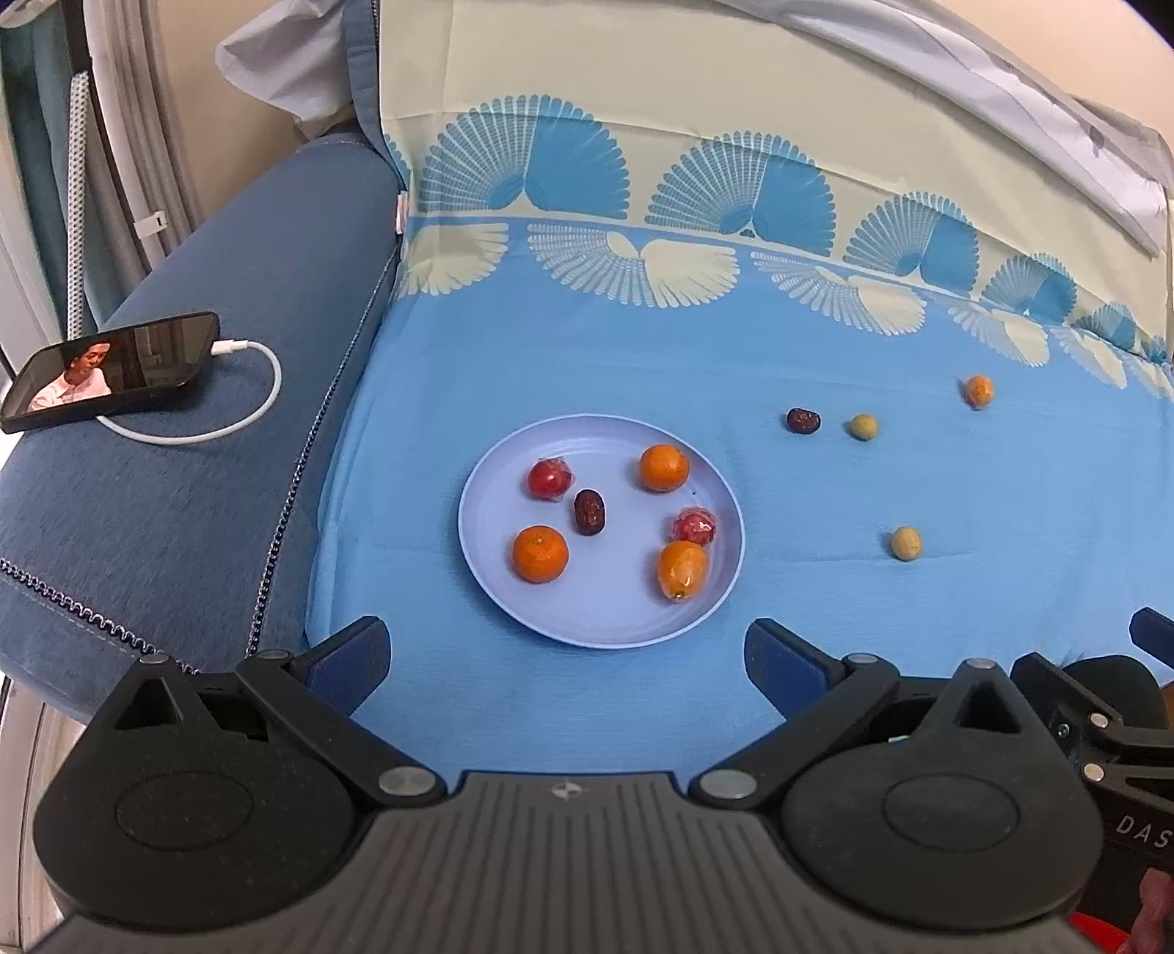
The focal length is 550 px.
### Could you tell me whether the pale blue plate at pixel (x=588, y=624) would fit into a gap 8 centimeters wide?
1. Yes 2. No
2.

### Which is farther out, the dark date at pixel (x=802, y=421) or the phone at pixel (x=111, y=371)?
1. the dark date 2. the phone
1.

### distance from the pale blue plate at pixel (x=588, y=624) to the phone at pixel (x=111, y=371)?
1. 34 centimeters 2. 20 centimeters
1.

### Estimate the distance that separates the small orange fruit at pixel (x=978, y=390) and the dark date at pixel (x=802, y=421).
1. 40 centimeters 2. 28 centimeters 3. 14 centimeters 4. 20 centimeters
2.

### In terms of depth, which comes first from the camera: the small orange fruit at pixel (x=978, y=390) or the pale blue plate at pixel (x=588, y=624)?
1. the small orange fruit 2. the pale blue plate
2.

